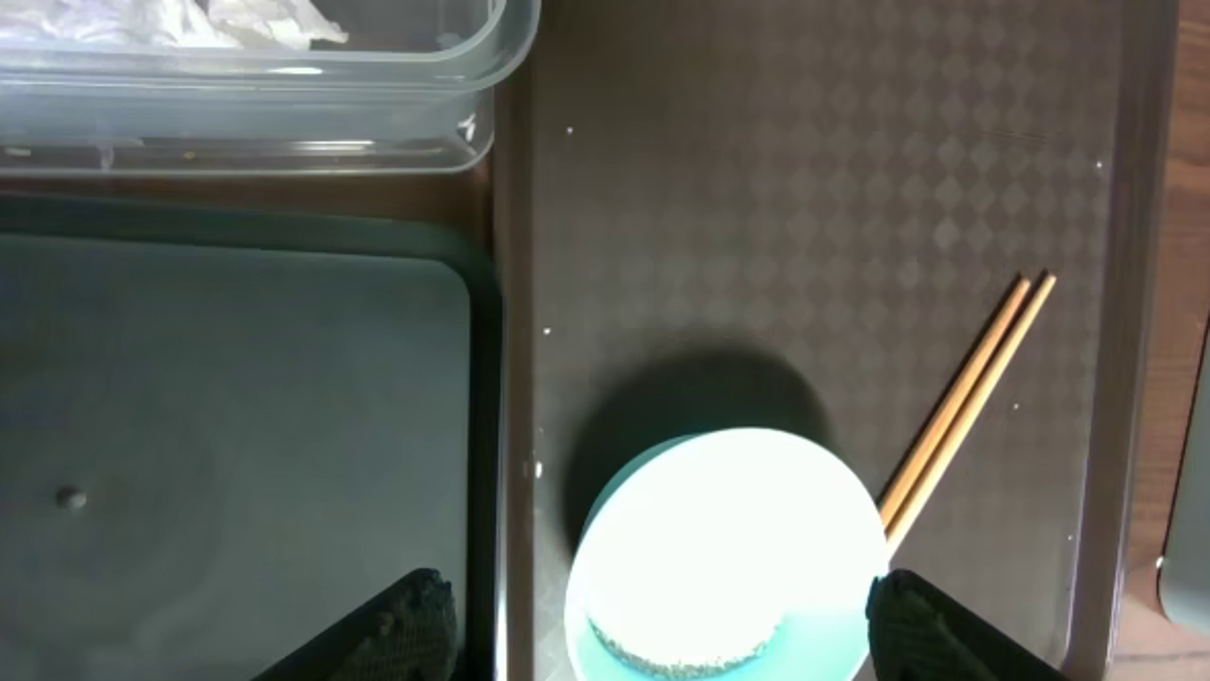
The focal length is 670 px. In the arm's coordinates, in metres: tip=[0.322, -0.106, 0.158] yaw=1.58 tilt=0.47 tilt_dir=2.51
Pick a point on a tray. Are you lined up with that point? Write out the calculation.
Tray: at (792, 171)
Spot straight below the gripper: (528, 424)
Error right in the image: about 0.106 m
Error up in the image: about 0.100 m
Image right, in the arm's axes = (cos(yaw), sin(yaw)) = (cos(1.58), sin(1.58)) = (-0.009, 1.000)
Image up, in the arm's axes = (-sin(yaw), cos(yaw)) = (-1.000, -0.009)
Move = error right * image right + error up * image up = 0.106 * (-0.009, 1.000) + 0.100 * (-1.000, -0.009) = (-0.101, 0.105) m
Target = tip + move = (0.322, -0.106) + (-0.101, 0.105) = (0.221, -0.001) m
Distance to move = sqrt((-0.101)^2 + 0.105^2) = 0.146 m
Lined up (within 0.02 m)? 0.146 >= 0.02, so no
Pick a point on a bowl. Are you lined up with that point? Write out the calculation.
Bowl: at (729, 563)
Spot straight below the gripper: (528, 424)
Error right in the image: about 0.080 m
Error up in the image: about -0.060 m
Image right, in the arm's axes = (cos(yaw), sin(yaw)) = (cos(1.58), sin(1.58)) = (-0.009, 1.000)
Image up, in the arm's axes = (-sin(yaw), cos(yaw)) = (-1.000, -0.009)
Move = error right * image right + error up * image up = 0.080 * (-0.009, 1.000) + (-0.060) * (-1.000, -0.009) = (0.059, 0.081) m
Target = tip + move = (0.322, -0.106) + (0.059, 0.081) = (0.381, -0.025) m
Distance to move = sqrt(0.059^2 + 0.081^2) = 0.100 m
Lined up (within 0.02 m)? 0.100 >= 0.02, so no
